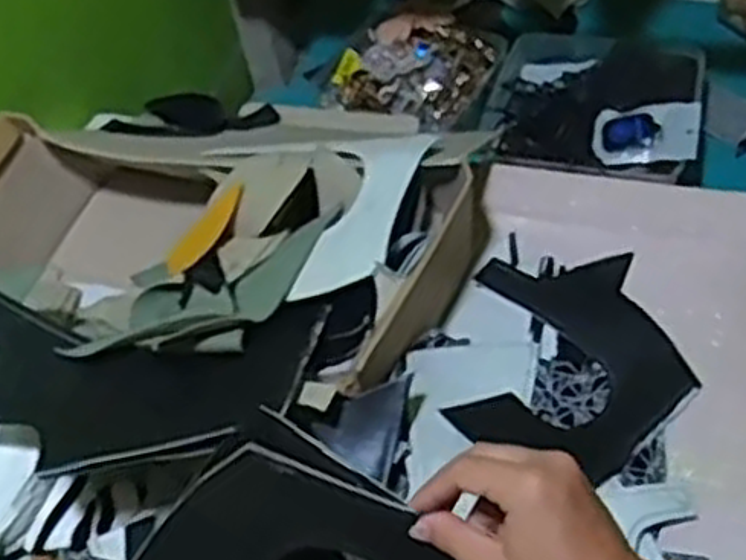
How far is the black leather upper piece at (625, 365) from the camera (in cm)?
71.9
